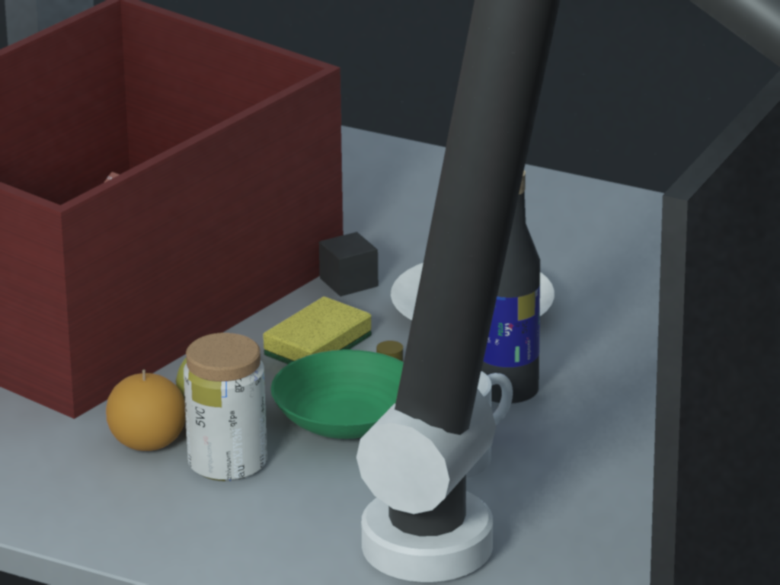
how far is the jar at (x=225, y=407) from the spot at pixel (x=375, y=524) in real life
0.19 m.
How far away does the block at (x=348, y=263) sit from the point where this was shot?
3.32 m.
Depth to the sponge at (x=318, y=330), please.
3.22 m.
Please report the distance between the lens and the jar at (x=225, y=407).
2.98 m.
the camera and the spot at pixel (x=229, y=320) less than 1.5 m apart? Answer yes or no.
No.
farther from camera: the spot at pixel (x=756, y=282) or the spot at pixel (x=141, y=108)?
The spot at pixel (x=141, y=108).
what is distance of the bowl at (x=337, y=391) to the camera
3.15 m.
